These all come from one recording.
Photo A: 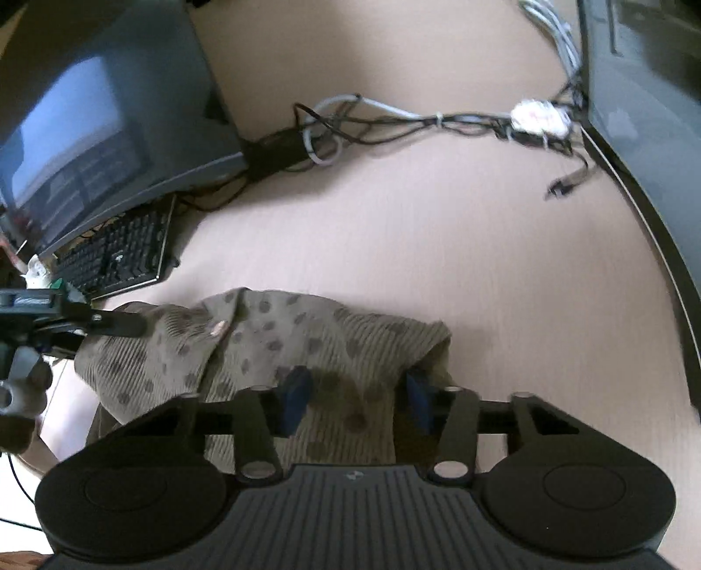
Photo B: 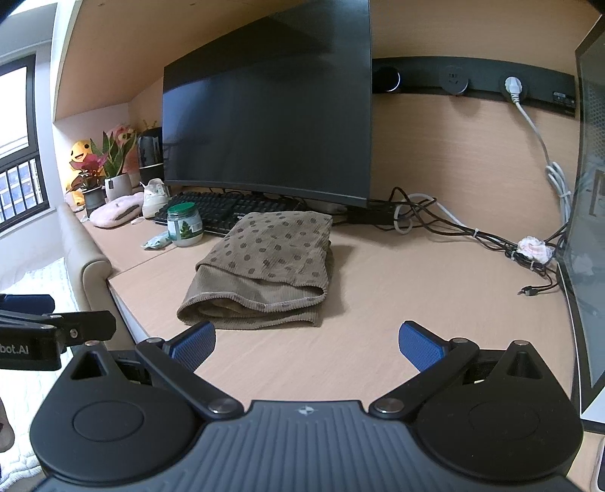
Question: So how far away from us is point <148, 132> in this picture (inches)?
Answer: about 48.5 inches

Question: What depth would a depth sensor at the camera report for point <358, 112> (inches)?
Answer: about 15.9 inches

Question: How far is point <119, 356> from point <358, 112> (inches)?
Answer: about 17.7 inches

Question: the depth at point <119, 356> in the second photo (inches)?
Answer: about 3.0 inches

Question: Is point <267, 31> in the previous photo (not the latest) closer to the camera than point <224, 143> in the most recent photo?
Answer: yes

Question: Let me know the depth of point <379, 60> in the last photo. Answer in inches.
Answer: about 19.8 inches

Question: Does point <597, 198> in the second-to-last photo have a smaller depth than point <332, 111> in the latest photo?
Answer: yes

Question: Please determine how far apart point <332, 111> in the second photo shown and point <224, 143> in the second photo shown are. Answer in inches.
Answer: about 12.8 inches

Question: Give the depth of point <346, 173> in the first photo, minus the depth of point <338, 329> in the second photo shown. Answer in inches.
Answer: 3.4 inches

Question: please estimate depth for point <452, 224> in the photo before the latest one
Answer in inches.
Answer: about 11.5 inches

